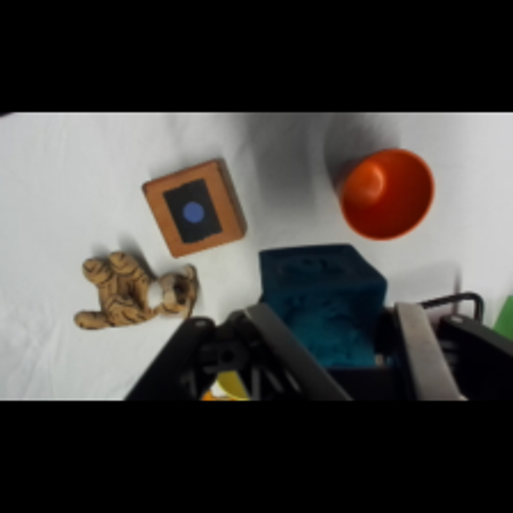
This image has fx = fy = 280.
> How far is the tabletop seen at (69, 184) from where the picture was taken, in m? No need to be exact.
Depth: 0.33 m.
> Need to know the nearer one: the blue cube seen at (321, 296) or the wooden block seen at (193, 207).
Pretty sure it's the blue cube.
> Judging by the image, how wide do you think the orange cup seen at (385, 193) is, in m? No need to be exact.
Somewhere near 0.09 m.
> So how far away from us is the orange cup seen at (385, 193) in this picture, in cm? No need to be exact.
Its depth is about 30 cm.
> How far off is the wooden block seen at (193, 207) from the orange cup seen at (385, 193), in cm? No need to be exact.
About 21 cm apart.
